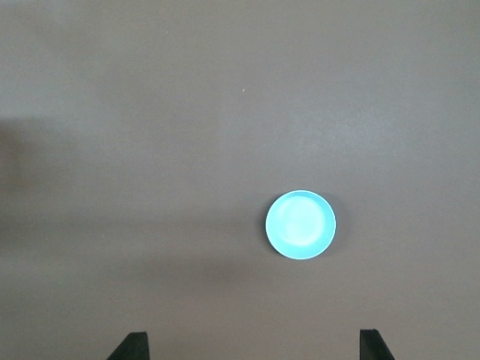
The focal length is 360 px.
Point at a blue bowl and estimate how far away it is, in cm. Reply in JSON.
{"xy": [301, 218], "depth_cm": 65.2}
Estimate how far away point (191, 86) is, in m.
0.630
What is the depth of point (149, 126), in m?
0.639
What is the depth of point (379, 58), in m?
0.623
